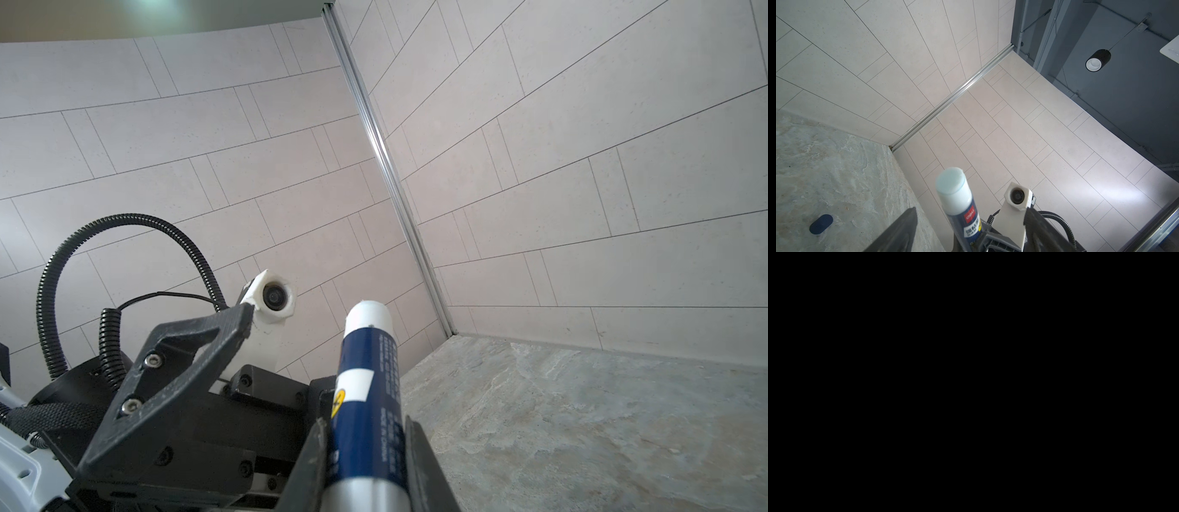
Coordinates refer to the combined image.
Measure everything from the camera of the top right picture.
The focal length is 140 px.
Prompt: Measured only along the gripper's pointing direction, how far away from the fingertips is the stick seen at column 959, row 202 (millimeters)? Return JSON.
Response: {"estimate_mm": 10}

